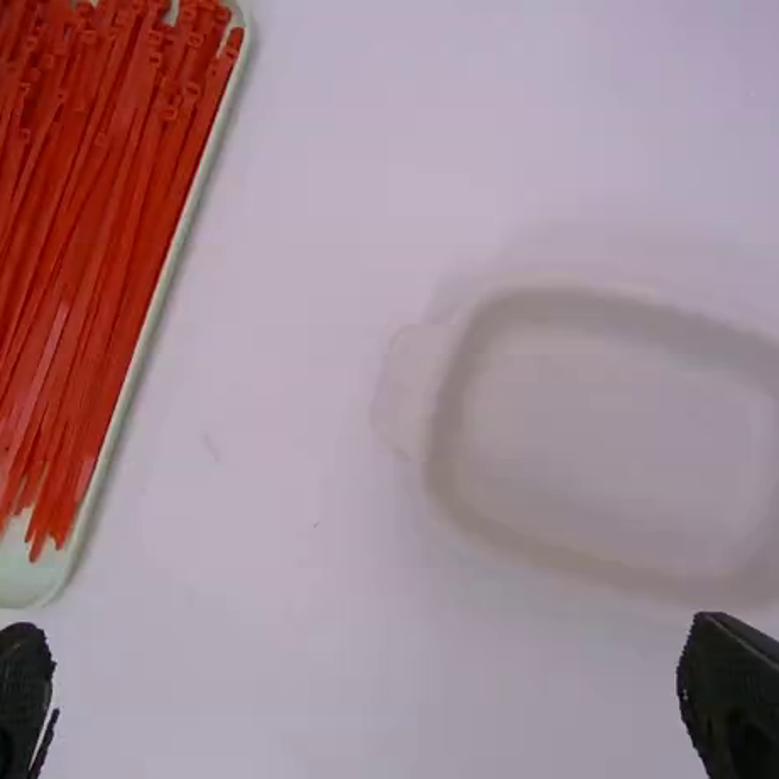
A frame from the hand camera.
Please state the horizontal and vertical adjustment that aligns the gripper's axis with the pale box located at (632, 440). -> Right: 13.5cm and down: 8.7cm.
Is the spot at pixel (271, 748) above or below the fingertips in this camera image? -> Below.
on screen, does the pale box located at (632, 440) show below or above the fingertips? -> Above.
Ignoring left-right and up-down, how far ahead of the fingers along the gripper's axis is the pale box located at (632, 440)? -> 22.8cm.
